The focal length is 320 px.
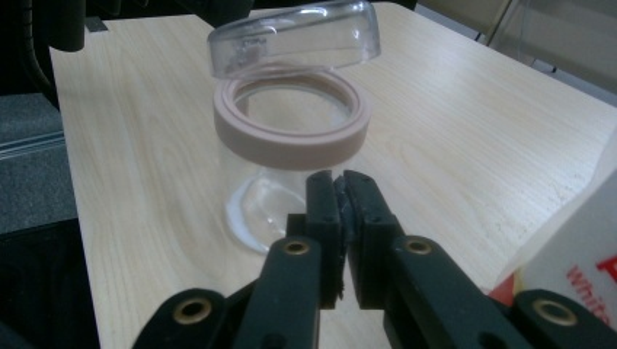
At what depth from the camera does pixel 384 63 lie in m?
0.406

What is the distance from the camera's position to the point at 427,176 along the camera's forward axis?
26.3 centimetres

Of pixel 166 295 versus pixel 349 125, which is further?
pixel 166 295

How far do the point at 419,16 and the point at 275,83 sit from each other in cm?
49.6

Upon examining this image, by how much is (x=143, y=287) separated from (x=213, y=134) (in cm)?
14.0

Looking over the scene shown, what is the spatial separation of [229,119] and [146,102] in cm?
20.2

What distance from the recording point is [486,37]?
4.425 ft

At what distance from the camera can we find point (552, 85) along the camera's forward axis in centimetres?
41.4

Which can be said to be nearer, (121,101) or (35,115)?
(121,101)

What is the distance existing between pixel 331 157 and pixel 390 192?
120mm

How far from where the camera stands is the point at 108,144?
0.253 m

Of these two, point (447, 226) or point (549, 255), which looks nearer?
point (549, 255)

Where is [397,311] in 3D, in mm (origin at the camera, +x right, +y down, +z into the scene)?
(19, 29, 66)

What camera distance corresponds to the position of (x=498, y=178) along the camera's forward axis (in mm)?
271

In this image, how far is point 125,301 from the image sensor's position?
0.168 metres

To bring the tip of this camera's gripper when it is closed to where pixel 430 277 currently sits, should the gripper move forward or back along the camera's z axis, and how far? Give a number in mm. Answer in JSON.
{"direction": "back", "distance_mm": 55}

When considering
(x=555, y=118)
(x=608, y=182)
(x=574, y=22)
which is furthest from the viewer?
(x=574, y=22)

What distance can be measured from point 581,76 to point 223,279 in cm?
145.0

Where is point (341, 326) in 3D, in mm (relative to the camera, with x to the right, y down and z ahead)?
(18, 83, 171)

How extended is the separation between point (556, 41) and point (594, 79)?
188 mm

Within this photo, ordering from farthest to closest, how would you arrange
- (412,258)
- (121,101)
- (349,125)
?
(121,101), (349,125), (412,258)

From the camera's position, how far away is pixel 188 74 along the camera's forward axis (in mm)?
340

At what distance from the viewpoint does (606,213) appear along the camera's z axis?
100mm

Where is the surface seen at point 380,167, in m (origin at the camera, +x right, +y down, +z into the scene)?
(0.061, -0.005, 0.264)

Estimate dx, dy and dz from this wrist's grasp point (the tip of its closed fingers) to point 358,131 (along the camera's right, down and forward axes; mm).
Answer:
(14, -26, 30)

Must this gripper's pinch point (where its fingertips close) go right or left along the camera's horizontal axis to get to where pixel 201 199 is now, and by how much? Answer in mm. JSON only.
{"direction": "left", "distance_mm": 84}

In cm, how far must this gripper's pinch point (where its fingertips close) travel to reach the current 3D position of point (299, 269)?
5.4
